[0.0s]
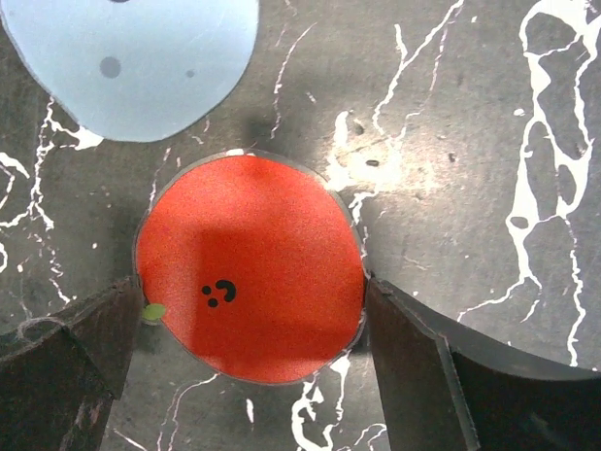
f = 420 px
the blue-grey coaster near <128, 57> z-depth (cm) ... 13.8
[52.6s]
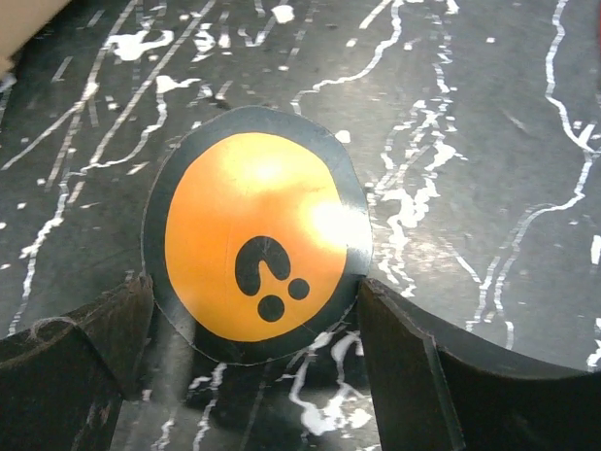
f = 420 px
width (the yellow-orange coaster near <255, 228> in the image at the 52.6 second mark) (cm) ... 8.2
